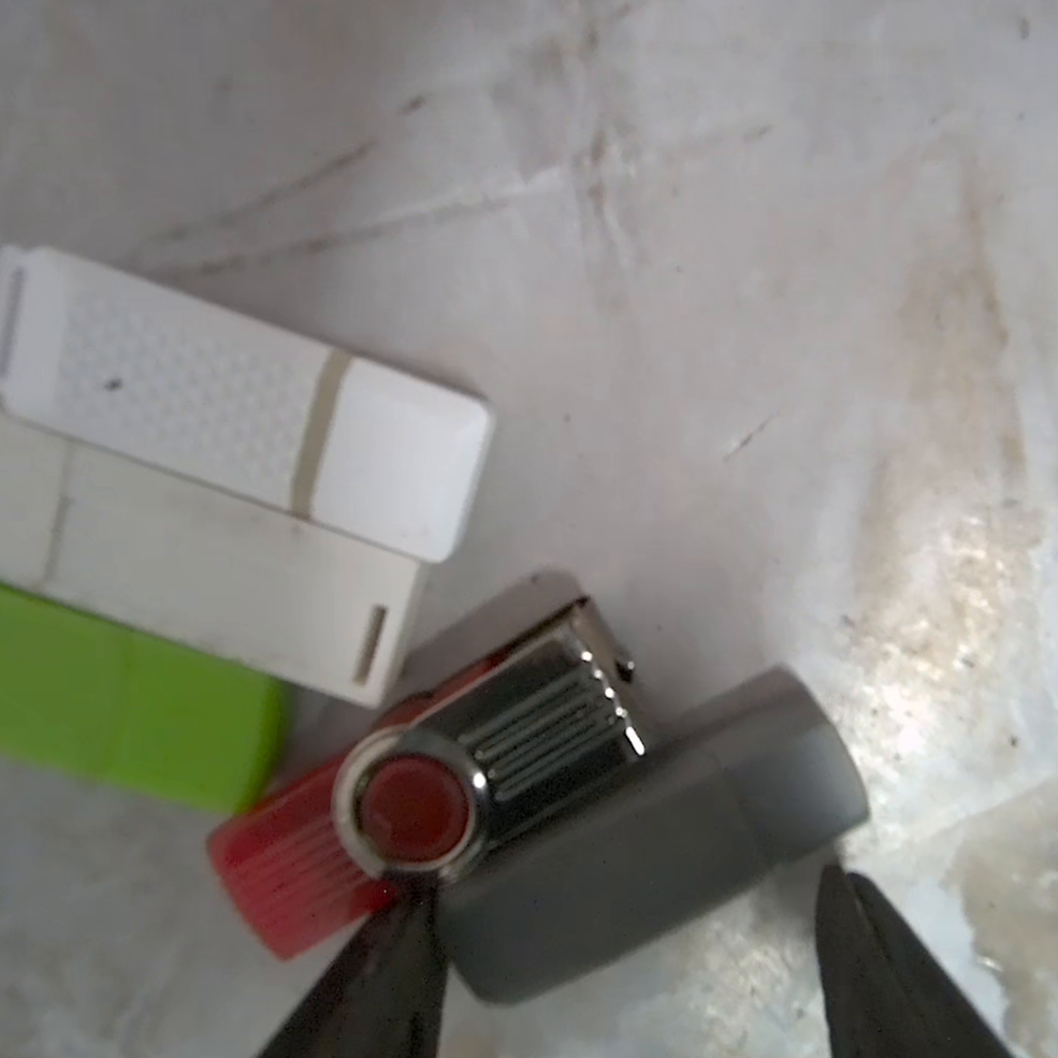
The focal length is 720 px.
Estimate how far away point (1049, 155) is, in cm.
8.0
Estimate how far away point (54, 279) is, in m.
0.073
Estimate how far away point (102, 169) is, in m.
0.077
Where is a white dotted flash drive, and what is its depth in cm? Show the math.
Pixel: (147, 373)
Edges: (200, 481), (257, 320)
Apparent size = √((257 - 200)² + (481 - 320)²) = 171 px
Actual size ≈ 1.6 cm
Depth = focal length × actual size / apparent size = 720 × 1.6 / 171 = 6.7 cm
